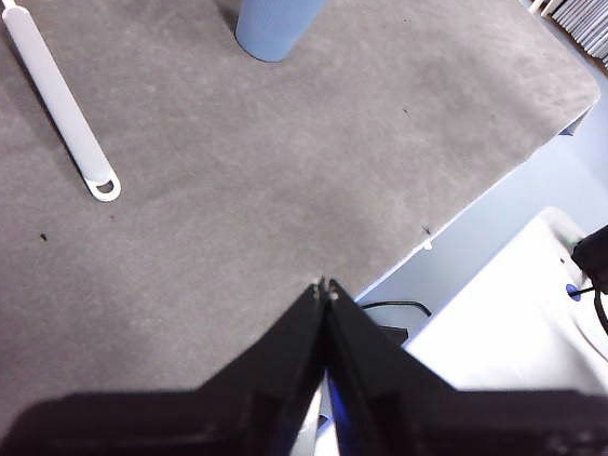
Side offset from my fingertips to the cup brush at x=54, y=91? 0.189 metres left.
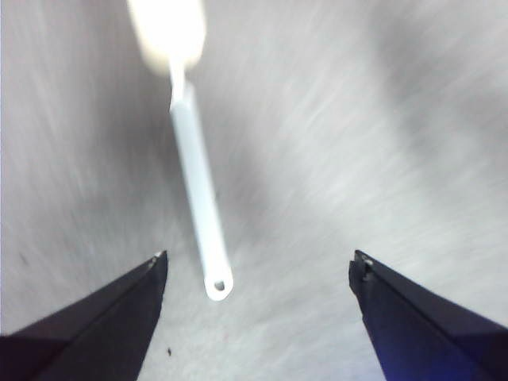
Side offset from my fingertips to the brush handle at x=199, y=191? 0.048 metres left.
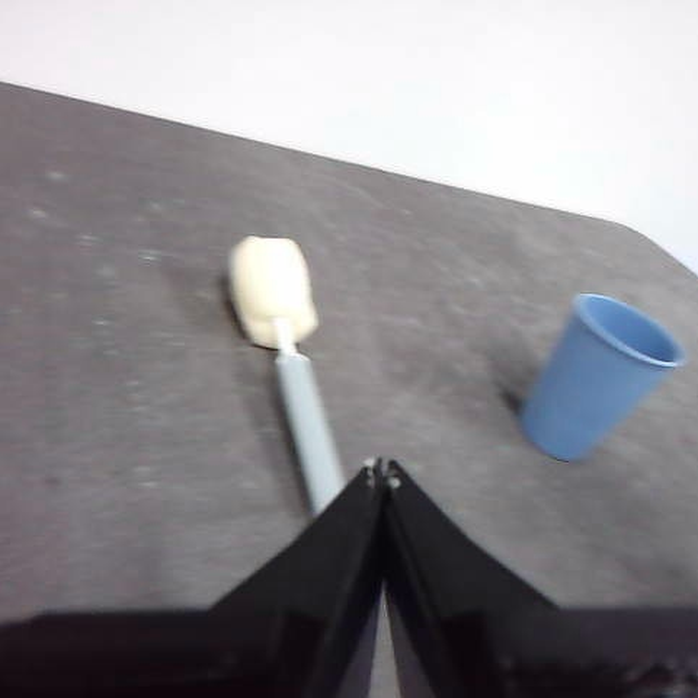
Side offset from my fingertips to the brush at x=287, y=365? 0.060 metres left.
